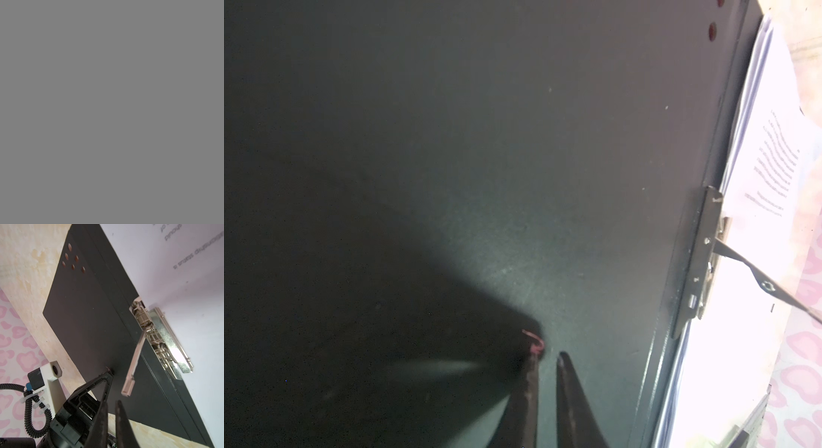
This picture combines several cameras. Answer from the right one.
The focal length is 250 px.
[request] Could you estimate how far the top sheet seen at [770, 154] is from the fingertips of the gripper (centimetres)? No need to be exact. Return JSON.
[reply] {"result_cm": 24}
